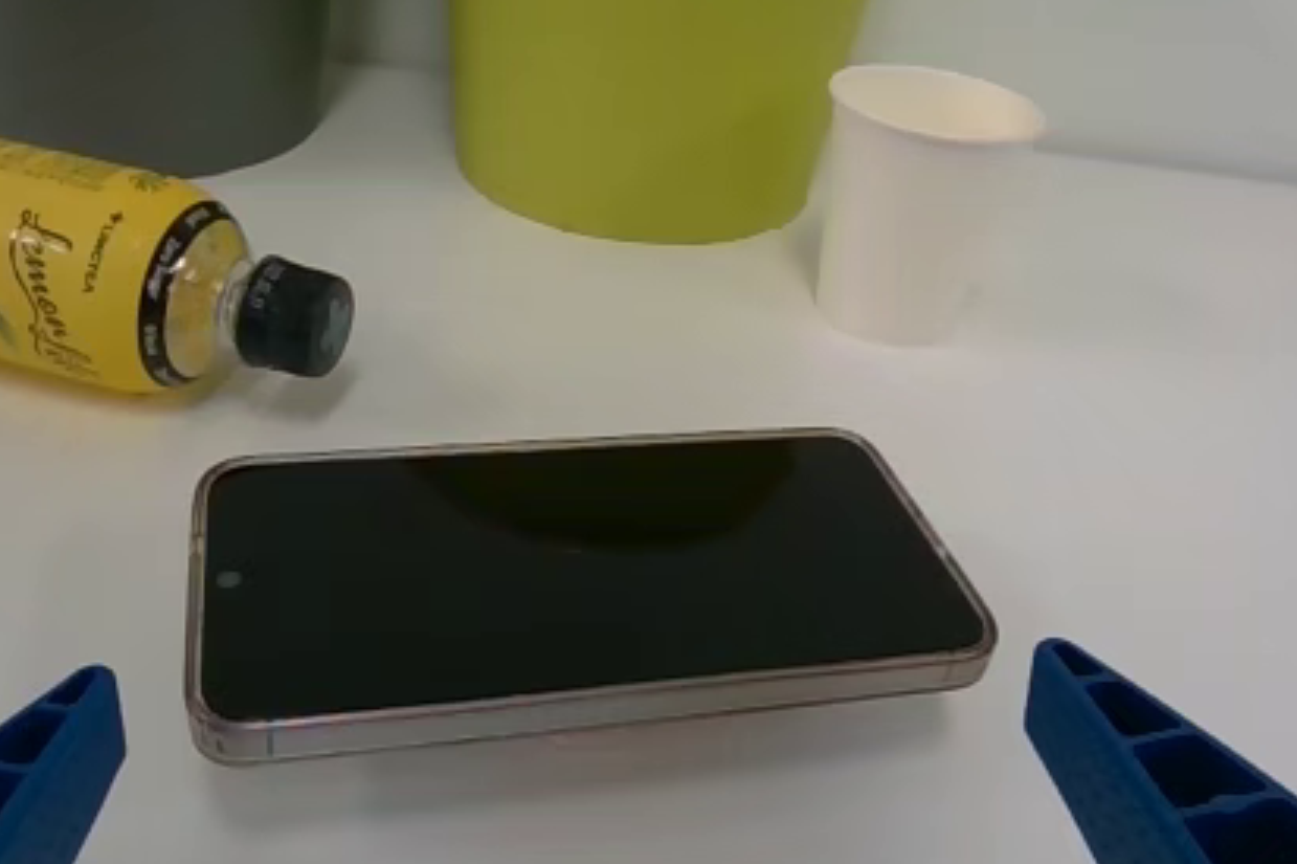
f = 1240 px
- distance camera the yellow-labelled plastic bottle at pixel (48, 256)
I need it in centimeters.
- Around 32.9 cm.
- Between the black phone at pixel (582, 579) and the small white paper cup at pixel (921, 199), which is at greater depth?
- The small white paper cup.
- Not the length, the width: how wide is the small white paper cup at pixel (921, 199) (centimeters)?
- Around 6.1 cm.
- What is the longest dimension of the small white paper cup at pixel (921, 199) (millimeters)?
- Around 100 mm.
